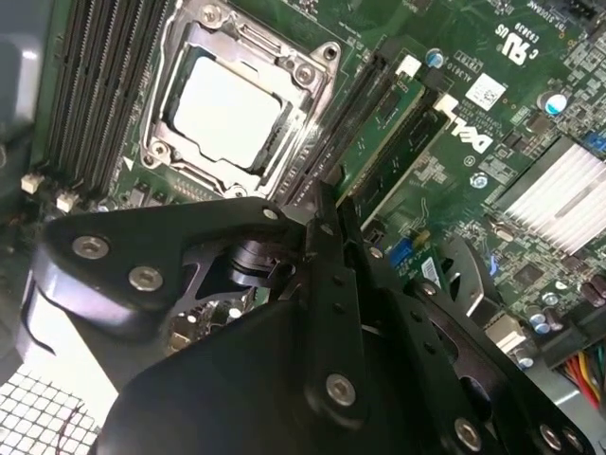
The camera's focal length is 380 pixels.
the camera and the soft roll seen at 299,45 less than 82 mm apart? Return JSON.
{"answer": null}
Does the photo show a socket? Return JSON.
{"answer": true}
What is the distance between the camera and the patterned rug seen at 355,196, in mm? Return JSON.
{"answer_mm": null}
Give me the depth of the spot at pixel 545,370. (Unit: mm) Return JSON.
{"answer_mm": 226}
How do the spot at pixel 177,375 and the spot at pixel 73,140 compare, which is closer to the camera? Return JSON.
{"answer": "spot at pixel 177,375"}
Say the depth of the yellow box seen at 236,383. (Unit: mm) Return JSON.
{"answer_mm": null}
